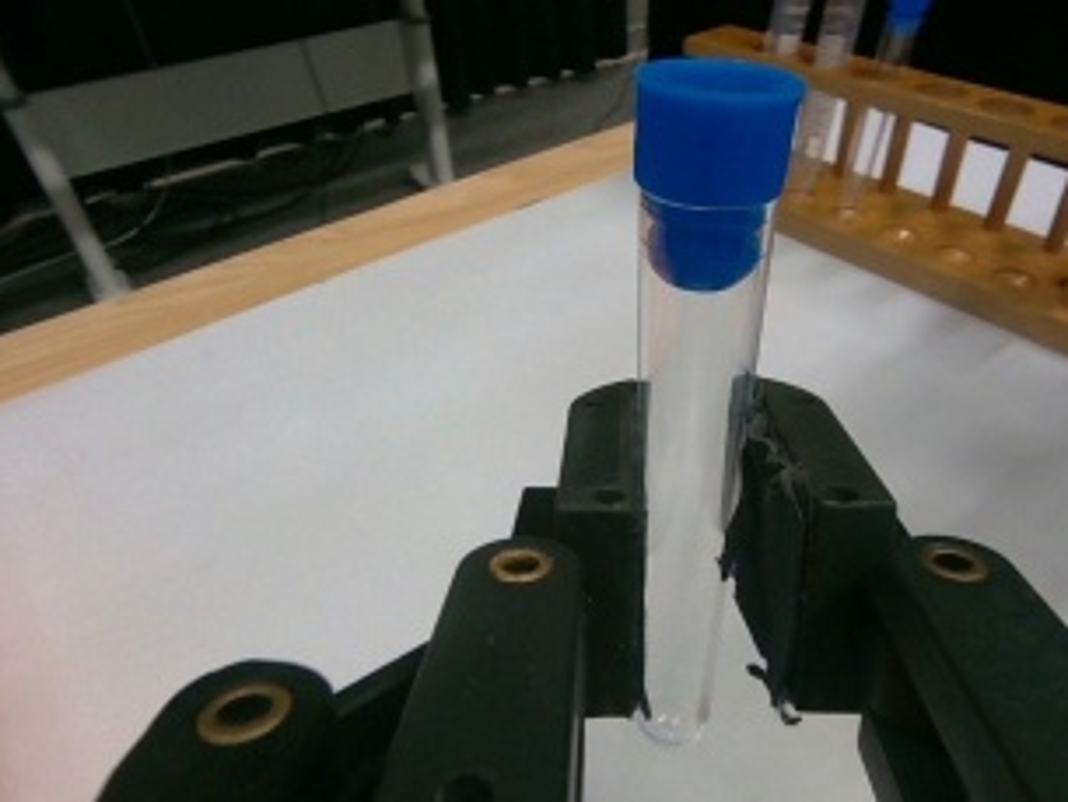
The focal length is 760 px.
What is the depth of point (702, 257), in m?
0.066
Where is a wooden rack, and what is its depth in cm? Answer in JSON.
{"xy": [1055, 288], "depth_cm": 34.0}
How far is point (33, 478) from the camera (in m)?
0.276
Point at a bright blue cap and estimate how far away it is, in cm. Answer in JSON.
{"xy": [716, 103], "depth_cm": 5.7}
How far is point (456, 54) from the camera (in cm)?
216.8
